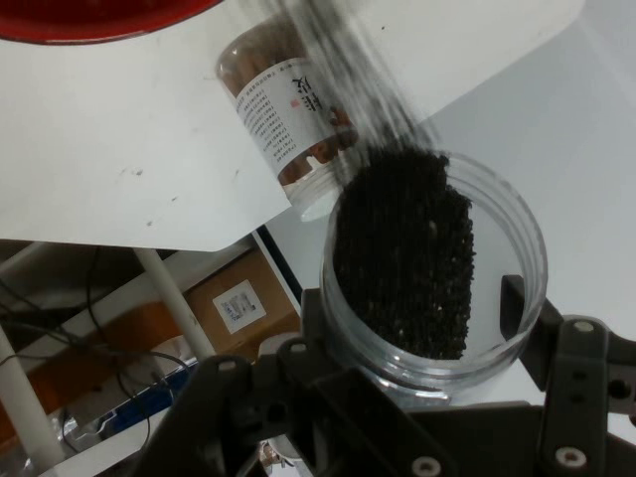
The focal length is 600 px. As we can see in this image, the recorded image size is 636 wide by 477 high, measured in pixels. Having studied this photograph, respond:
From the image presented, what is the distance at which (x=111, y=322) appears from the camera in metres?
1.336

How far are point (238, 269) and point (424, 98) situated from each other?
814 mm

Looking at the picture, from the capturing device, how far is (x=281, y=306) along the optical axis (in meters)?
1.410

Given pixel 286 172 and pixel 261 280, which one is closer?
pixel 286 172

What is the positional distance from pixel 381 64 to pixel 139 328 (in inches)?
37.92

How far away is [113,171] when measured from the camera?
1.519ft

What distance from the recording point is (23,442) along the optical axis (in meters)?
0.788

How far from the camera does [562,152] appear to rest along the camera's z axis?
3.068ft

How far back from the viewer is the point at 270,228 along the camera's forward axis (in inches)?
41.77

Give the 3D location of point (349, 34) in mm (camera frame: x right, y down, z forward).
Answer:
(23, -158, 468)

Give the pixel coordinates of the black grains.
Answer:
[401,253]

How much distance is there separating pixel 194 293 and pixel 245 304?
0.139 metres

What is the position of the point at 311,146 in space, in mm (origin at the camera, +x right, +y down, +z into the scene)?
(-5, -57, 372)

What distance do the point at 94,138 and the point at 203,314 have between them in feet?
3.606

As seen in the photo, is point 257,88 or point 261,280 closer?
point 257,88

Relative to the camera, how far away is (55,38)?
0.675ft

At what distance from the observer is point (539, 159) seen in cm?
94.6

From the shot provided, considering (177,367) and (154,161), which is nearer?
(154,161)
